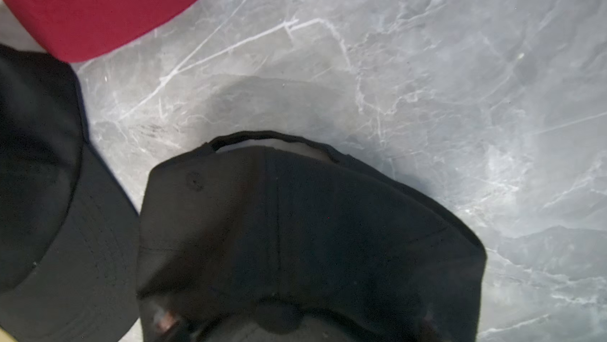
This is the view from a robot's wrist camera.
In the camera's view, which way, left or right, should the black brim at column 68, row 313 be pushed to move it away from the gripper?
Left
Would you need to add to the black brim at column 68, row 313's x-coordinate to reach the centre's x?
Yes
In top-left-origin pixel coordinates, would checking whether the y of the plain black fabric cap at column 54, row 222 exceeds the y of the black brim at column 68, row 313 return true?
No
Tearing strips off a print of this image starting at its bottom, which of the plain black fabric cap at column 54, row 222 or the black brim at column 68, row 313 is torn away first?
The black brim
